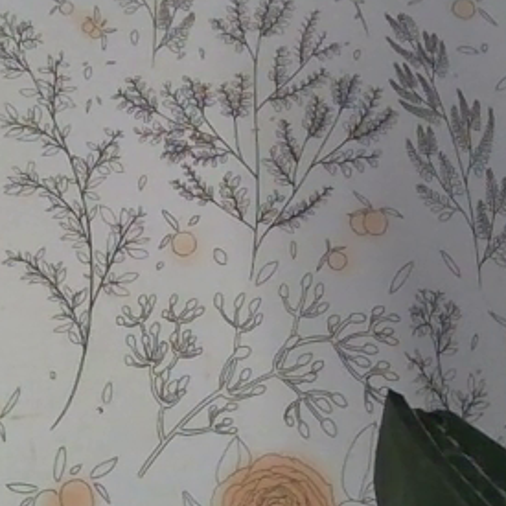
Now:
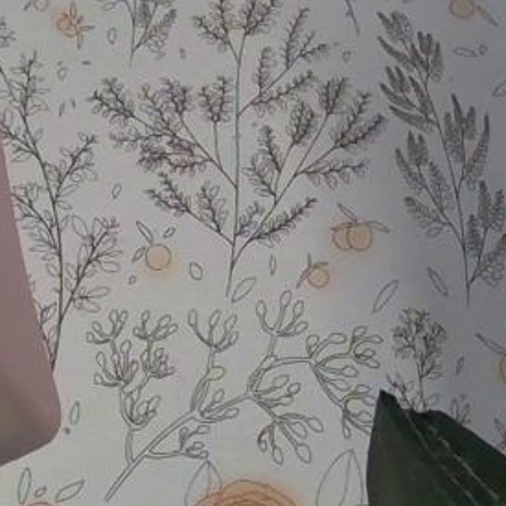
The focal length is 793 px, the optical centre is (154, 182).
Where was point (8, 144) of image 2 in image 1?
[35, 139]
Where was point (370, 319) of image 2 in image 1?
[388, 299]
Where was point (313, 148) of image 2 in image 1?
[328, 140]
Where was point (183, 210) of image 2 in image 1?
[206, 199]
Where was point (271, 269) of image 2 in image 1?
[292, 253]
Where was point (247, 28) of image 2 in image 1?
[262, 29]
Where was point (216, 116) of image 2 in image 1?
[235, 111]
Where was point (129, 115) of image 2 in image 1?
[153, 110]
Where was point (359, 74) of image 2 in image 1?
[370, 71]
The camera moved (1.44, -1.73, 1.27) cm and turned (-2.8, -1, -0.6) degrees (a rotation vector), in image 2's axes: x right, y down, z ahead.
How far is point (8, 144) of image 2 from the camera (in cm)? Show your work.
In image 1: (35, 139)
Lens distortion: small
With the camera's turn undone = (35, 139) rotated by (2.8, 1, 0.6) degrees = (49, 99)
Shift in y = 99 - 144 = -45 px
Pixels from centre = 99 - 182 = -83 px
Depth = (focal length × move down - pixels from centre × move ahead) / shift = (793 × (-1.73) - (-83) × 1.27) / (-45) = (-1371.89 - (-105.41)) / (-45) = -1266.48 / (-45) = 28.1 cm
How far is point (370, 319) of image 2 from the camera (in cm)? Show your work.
In image 1: (388, 299)
Lens distortion: small
With the camera's turn undone = (388, 299) rotated by (2.8, 1, 0.6) degrees = (401, 263)
Shift in y = 263 - 319 = -56 px
Pixels from centre = 263 - 182 = 81 px
Depth = (focal length × move down - pixels from centre × move ahead) / shift = (793 × (-1.73) - 81 × 1.27) / (-56) = (-1371.89 - 102.87) / (-56) = -1474.76 / (-56) = 26.3 cm
